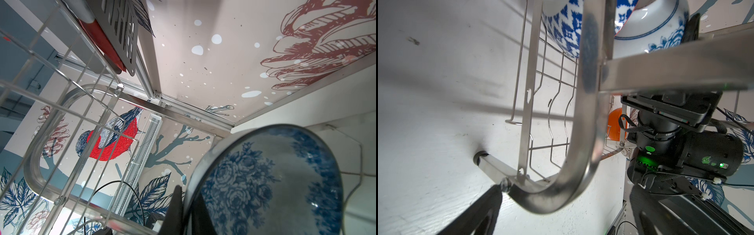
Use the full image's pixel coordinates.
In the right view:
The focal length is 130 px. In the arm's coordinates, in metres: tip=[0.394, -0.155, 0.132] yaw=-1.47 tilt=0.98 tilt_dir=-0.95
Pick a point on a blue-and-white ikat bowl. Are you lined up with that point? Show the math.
Blue-and-white ikat bowl: pixel (561, 26)
Spot straight below the gripper: (490, 156)
Gap right in the picture ≈ 0.027 m
Gap up in the picture ≈ 0.128 m
Picture right, in the arm's axes = (cos(yaw), sin(yaw)) = (cos(-1.47), sin(-1.47)) = (0.101, -0.995)
Picture up, in the arm's axes = (-sin(yaw), cos(yaw)) = (0.995, 0.101)
Move = gap right × picture right + gap up × picture up = 0.027 × (0.101, -0.995) + 0.128 × (0.995, 0.101) = (0.130, -0.014) m
Goal = tip + move = (0.394, -0.155) + (0.130, -0.014) = (0.524, -0.169) m
Distance to move = √(0.130² + (-0.014)²) = 0.131 m
Lined up (within 0.02 m)? 0.131 ≥ 0.02, so no
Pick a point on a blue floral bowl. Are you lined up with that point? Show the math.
Blue floral bowl: pixel (652, 26)
Spot straight below the gripper: (490, 156)
Gap right in the picture ≈ 0.069 m
Gap up in the picture ≈ 0.123 m
Picture right, in the arm's axes = (cos(yaw), sin(yaw)) = (cos(-1.47), sin(-1.47)) = (0.101, -0.995)
Picture up, in the arm's axes = (-sin(yaw), cos(yaw)) = (0.995, 0.101)
Move = gap right × picture right + gap up × picture up = 0.069 × (0.101, -0.995) + 0.123 × (0.995, 0.101) = (0.129, -0.056) m
Goal = tip + move = (0.394, -0.155) + (0.129, -0.056) = (0.523, -0.211) m
Distance to move = √(0.129² + (-0.056)²) = 0.141 m
Lined up (within 0.02 m)? 0.141 ≥ 0.02, so no
